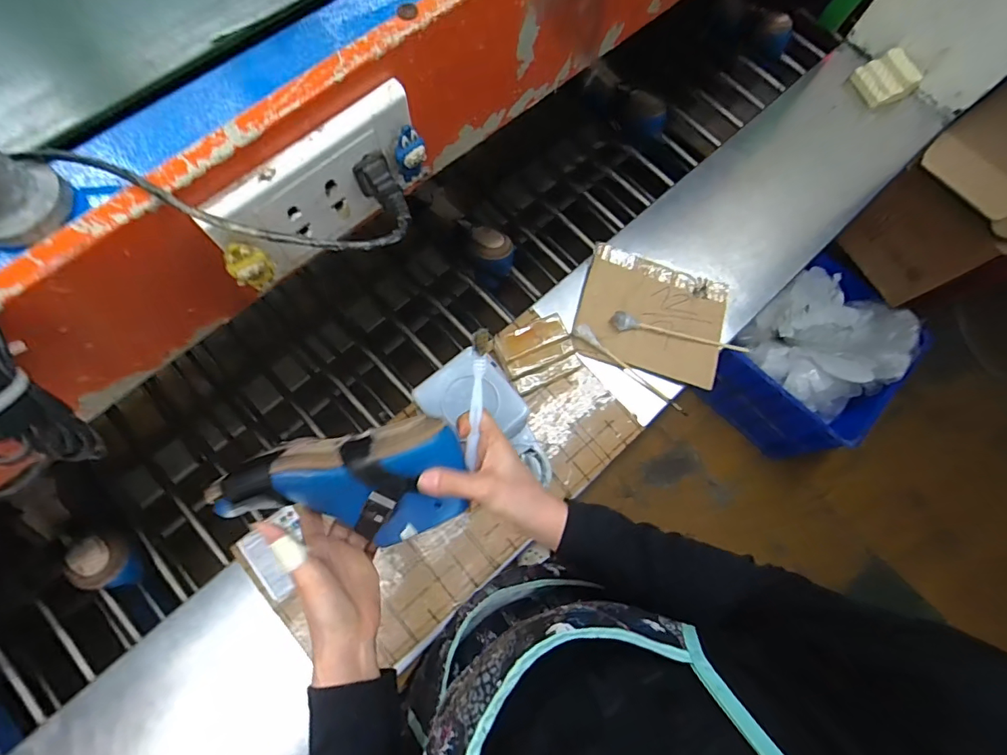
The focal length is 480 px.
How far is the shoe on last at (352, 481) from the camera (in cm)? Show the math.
Edge pixels: (206, 501), (464, 449)
Real span ≈ 22.0 cm
Apparent span = √((464 − 206)² + (501 − 449)²) = 263 px
Distance from the camera = focal length × real span ÷ apparent span = 480 × 22.0 ÷ 263 = 40.2 cm
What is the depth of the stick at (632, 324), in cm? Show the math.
Edge pixels: (613, 313), (746, 353)
Real span ≈ 19.7 cm
Apparent span = √((746 − 613)² + (353 − 313)²) = 139 px
Distance from the camera = focal length × real span ÷ apparent span = 480 × 19.7 ÷ 139 = 68.0 cm
